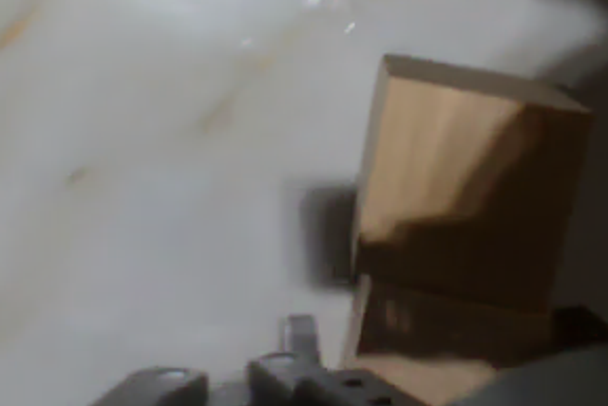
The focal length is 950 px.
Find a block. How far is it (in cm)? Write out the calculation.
Position in the image: (478, 134)
Edges: (363, 163), (572, 205)
Size in the image = sqrt((572 - 363)**2 + (205 - 163)**2) = 213 px
Physical size ~ 5.1 cm
Depth = focal length * physical size / size in the image = 950 * 5.1 / 213 = 22.7 cm
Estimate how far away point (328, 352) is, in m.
0.29
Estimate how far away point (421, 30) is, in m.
0.27
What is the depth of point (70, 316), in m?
0.30
